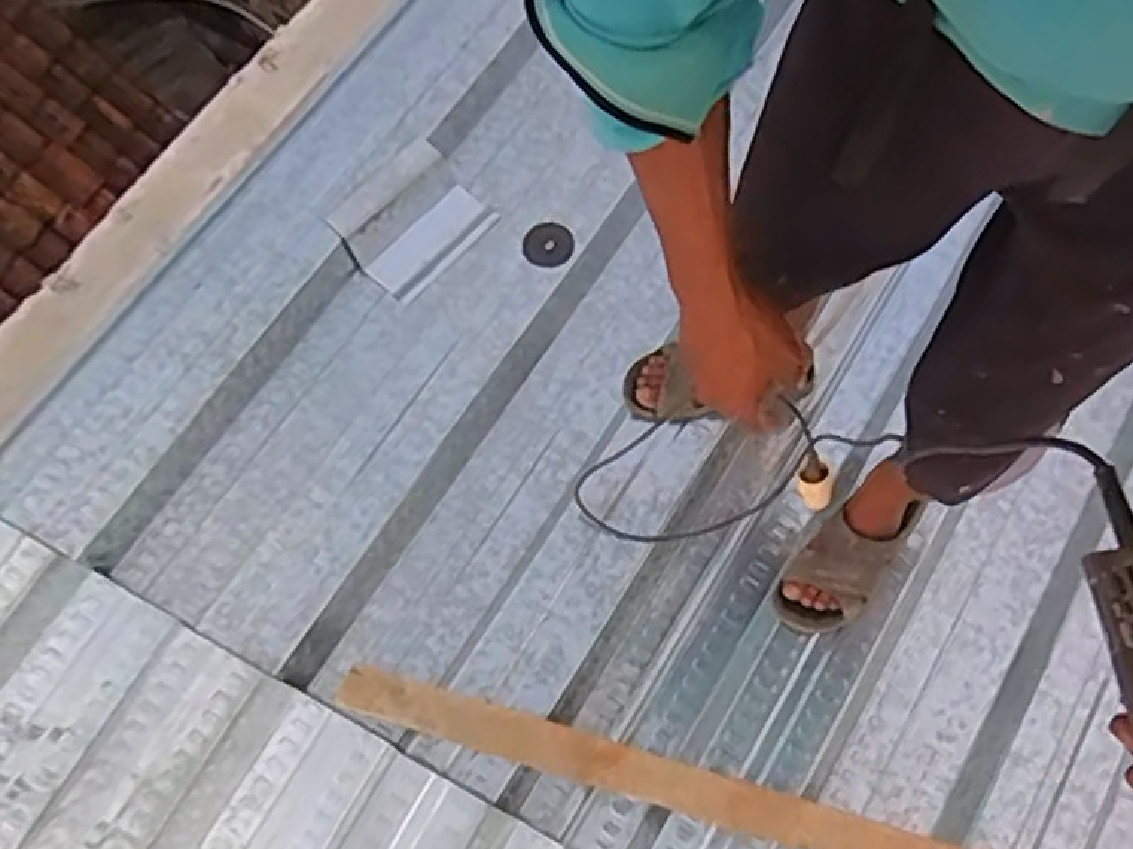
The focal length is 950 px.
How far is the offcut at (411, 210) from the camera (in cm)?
147.4
